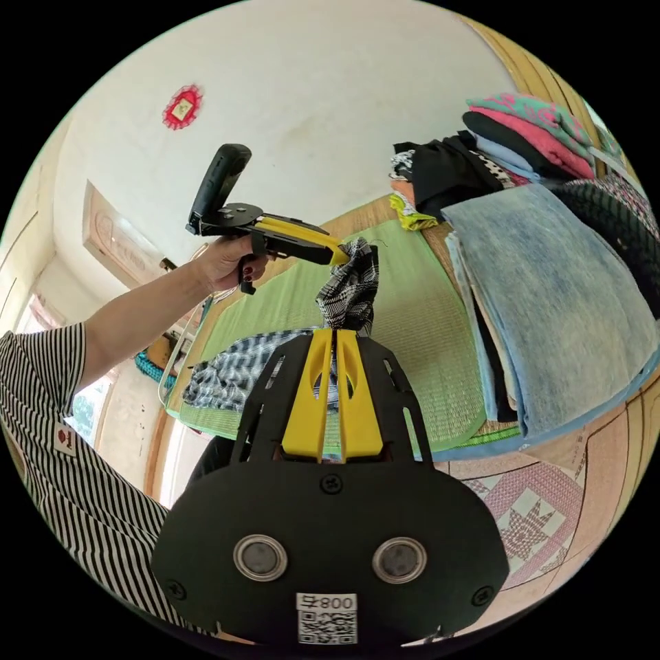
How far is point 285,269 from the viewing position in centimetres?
85.6

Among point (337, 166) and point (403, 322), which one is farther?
point (337, 166)

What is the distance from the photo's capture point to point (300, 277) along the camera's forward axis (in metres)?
0.736

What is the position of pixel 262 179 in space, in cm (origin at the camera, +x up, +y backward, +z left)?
(75.4, -70.8, 33.8)

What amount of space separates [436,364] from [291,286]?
594 mm

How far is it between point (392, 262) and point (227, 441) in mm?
710

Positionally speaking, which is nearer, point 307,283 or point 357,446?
point 357,446

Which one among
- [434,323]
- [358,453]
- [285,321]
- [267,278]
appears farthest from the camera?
[267,278]

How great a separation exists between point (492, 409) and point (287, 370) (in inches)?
12.08

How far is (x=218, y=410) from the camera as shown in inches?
21.75

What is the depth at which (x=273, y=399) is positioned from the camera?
0.074m

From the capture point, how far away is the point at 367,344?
10.4cm

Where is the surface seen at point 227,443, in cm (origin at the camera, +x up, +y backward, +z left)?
(-30.9, -46.2, 30.6)

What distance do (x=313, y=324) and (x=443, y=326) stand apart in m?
0.337

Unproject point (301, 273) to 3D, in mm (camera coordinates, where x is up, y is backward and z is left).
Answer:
(249, -742, 128)

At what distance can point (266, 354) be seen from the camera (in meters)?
0.573

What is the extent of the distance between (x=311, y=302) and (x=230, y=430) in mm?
456

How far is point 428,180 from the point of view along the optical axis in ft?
1.116

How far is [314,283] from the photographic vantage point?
654 mm

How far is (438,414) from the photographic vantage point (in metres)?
0.278

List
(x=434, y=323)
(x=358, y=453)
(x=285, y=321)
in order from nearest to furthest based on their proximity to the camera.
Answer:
(x=358, y=453), (x=434, y=323), (x=285, y=321)

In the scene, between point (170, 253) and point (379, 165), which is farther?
point (170, 253)
